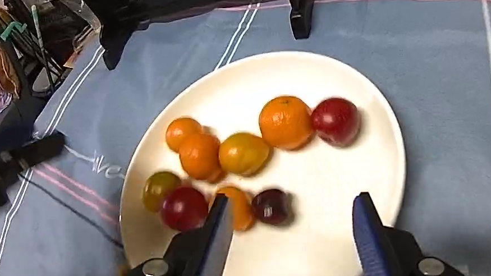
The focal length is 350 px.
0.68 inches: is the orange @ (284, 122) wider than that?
yes
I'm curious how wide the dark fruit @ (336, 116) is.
roughly 1.5 inches
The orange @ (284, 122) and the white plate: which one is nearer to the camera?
the white plate
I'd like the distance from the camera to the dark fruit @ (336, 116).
roughly 10.5 inches
